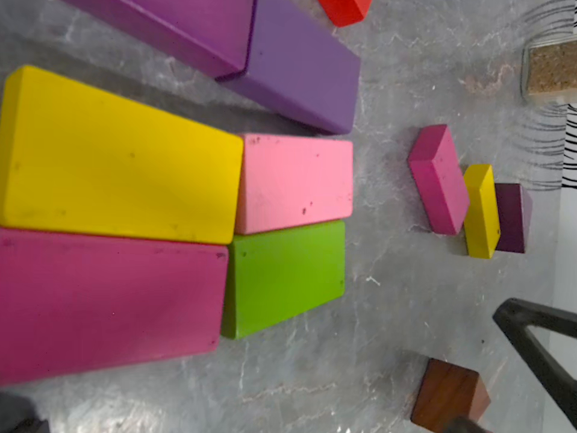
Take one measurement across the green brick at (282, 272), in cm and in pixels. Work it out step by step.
Physical span ≈ 3.0 cm
Opposite edges: (276, 230), (289, 318)
Apparent span = sqrt((289 - 276)^2 + (318 - 230)^2) = 89 px
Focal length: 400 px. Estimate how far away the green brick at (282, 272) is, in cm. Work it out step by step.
Depth = focal length * physical span / apparent span = 400 * 3.0 / 89 = 13.5 cm
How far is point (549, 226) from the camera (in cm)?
52.9
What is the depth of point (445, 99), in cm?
26.5
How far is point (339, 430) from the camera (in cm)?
19.3
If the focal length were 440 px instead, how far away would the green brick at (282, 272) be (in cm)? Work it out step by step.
Depth = focal length * physical span / apparent span = 440 * 3.0 / 89 = 14.8 cm
